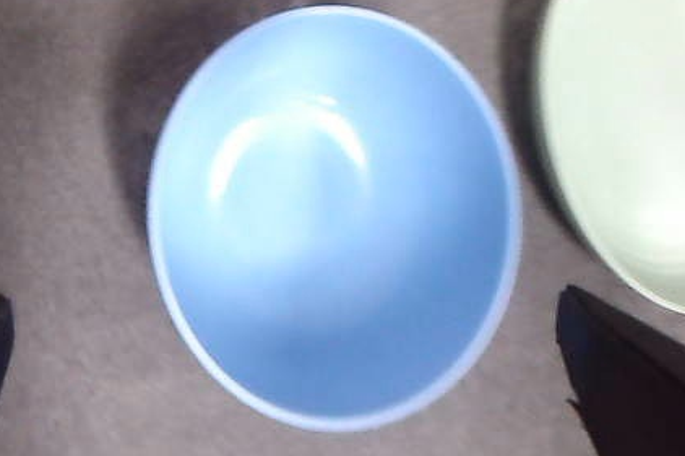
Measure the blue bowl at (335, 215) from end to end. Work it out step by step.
Real size ≈ 13.8 cm
Edges: (286, 14), (383, 423)
Size in pixels = √((383 − 286)² + (423 − 14)²) = 420 px
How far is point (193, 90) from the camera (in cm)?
22.7
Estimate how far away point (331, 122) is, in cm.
29.3
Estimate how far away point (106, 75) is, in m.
0.27
